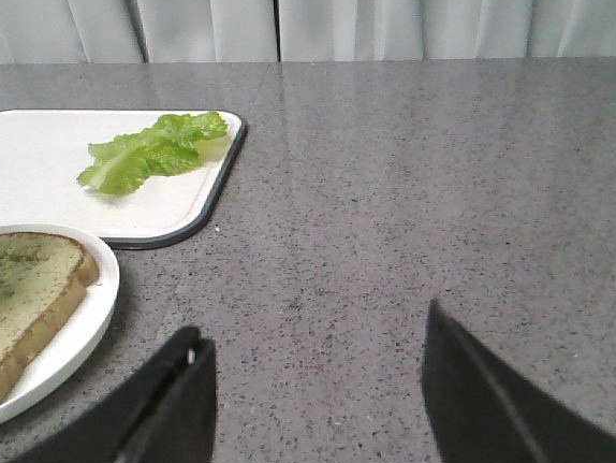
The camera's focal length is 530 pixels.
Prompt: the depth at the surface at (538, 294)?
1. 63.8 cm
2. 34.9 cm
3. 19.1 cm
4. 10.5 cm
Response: 2. 34.9 cm

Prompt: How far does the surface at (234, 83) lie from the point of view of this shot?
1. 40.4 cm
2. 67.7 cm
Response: 2. 67.7 cm

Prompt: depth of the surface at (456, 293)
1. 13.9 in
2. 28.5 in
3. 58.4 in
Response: 1. 13.9 in

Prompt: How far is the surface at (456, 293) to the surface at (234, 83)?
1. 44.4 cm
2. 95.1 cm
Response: 1. 44.4 cm

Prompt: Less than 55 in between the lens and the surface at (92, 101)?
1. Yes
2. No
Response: 1. Yes

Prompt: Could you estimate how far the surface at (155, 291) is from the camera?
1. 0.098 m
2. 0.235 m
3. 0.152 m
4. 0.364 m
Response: 4. 0.364 m

